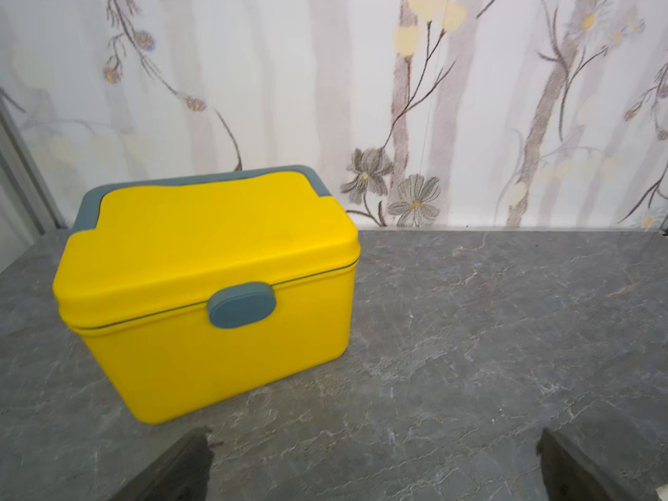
**Question:** Distance from the end of the fingers to the box @ (x=205, y=276), please.
**Answer:** approximately 18.2 cm

**Question:** Operator check: the lid left or right of TCP?
**Answer:** left

**Question:** remaining gripper advance to the lid?
**Answer:** approximately 16.6 cm

